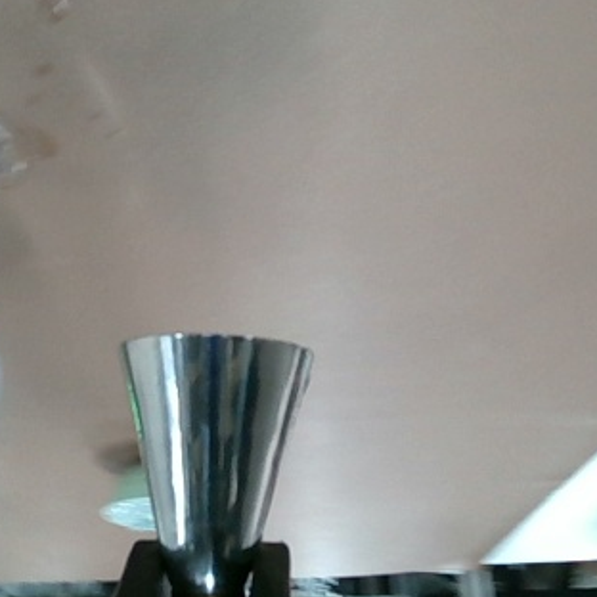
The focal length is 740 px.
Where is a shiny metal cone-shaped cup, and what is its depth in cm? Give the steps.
Position in the image: (213, 397)
Edge pixels: (217, 335), (217, 590)
Apparent span = 590 − 335 = 255 px
Physical span ≈ 4.6 cm
Distance = focal length × physical span / apparent span = 740 × 4.6 / 255 = 13.3 cm
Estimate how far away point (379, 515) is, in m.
1.059
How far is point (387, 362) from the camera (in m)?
0.634
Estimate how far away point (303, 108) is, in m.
0.377
